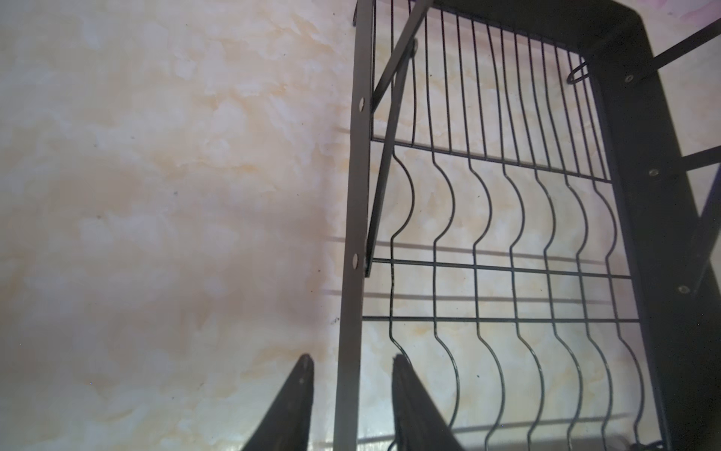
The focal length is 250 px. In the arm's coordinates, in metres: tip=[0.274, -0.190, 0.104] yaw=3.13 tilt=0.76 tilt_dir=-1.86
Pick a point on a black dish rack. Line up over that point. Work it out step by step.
Black dish rack: pixel (619, 152)
Spot straight below the gripper: (315, 336)
Offset right in the image ≈ 0.286 m
Offset up in the image ≈ 0.151 m
Image right, in the arm's axes = (cos(yaw), sin(yaw)) = (cos(3.13), sin(3.13)) = (-1.000, 0.012)
Image up, in the arm's axes = (-sin(yaw), cos(yaw)) = (-0.012, -1.000)
Move = offset right · image right + offset up · image up = 0.286 · (-1.000, 0.012) + 0.151 · (-0.012, -1.000) = (-0.288, -0.148) m
Goal = tip + move = (0.274, -0.190) + (-0.288, -0.148) = (-0.014, -0.338) m
Length of the move = √((-0.288)² + (-0.148)²) = 0.324 m
Already lined up (within 0.02 m)? 0.324 ≥ 0.02, so no
